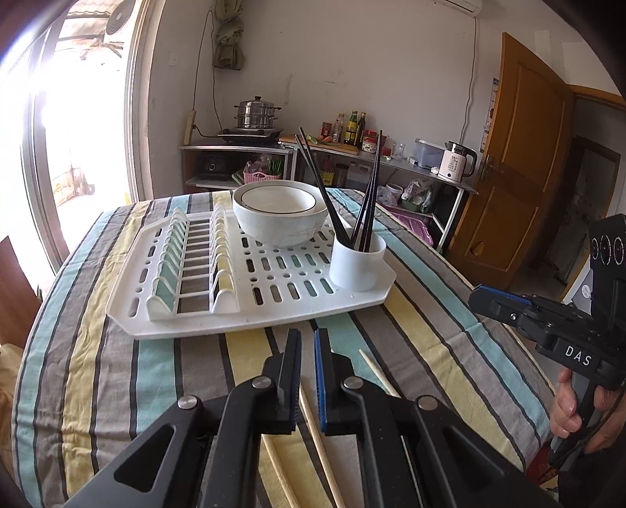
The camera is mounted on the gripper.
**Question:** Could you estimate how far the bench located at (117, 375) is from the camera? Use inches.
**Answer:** Roughly 7 in.

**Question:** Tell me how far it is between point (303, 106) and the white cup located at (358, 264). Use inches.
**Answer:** That's roughly 64 in.

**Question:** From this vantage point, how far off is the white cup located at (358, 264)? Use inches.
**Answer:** Its depth is about 11 in.

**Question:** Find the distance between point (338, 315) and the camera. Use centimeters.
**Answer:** That's 29 cm.

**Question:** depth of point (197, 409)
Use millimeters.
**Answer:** Close to 63 mm.

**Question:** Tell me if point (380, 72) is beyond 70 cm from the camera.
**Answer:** Yep

